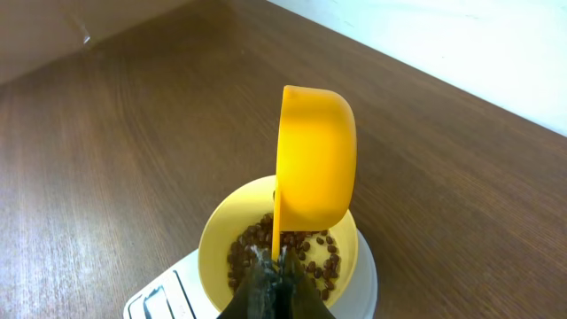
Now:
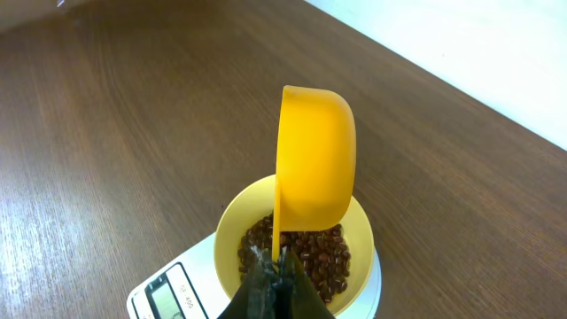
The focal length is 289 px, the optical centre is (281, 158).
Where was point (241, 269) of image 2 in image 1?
[230, 275]
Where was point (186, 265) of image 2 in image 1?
[180, 273]
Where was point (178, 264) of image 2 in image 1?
[173, 272]
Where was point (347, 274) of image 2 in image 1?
[336, 276]
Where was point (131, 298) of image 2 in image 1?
[128, 306]
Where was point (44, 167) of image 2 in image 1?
[61, 185]
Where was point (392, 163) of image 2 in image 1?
[393, 167]
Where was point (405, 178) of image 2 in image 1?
[406, 181]
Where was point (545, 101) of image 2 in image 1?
[553, 94]
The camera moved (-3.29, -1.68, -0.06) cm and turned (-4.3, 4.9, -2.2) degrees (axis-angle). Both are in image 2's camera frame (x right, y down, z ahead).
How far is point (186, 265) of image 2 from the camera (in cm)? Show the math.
Same point in image 1: (180, 273)
Lens distortion: small
Without the rotation = (180, 273) rotated by (4.3, -4.9, 2.2) degrees = (150, 248)
Shift in x = 150 − 186 = -36 px
Pixels from centre = 150 − 281 = -131 px
Depth = (focal length × move right − pixels from centre × move ahead) ÷ shift = (289 × (-3.29) − (-131) × (-0.06)) ÷ (-36) = (-950.81 − 7.86) ÷ (-36) = -958.67 ÷ (-36) = 26.6 cm
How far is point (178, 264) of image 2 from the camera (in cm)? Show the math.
Same point in image 1: (173, 272)
Lens distortion: small
Without the rotation = (173, 272) rotated by (4.3, -4.9, 2.2) degrees = (143, 247)
Shift in x = 143 − 178 = -35 px
Pixels from centre = 143 − 281 = -138 px
Depth = (focal length × move right − pixels from centre × move ahead) ÷ shift = (289 × (-3.29) − (-138) × (-0.06)) ÷ (-35) = (-950.81 − 8.28) ÷ (-35) = -959.09 ÷ (-35) = 27.4 cm
